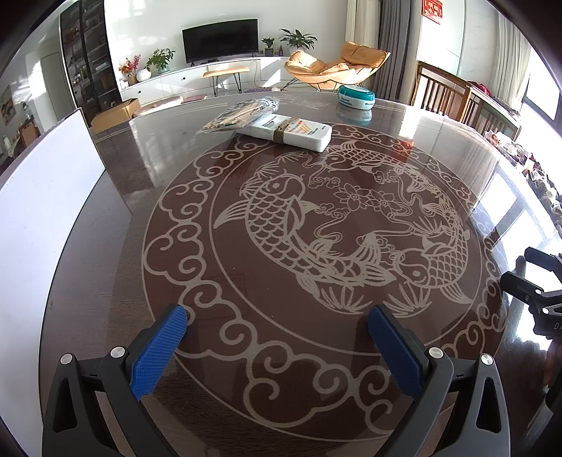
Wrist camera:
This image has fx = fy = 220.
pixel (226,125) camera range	18.9 cm.
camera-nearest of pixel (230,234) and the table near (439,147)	Pixel (230,234).
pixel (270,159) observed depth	19.8 cm.
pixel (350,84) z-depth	133.6 cm.
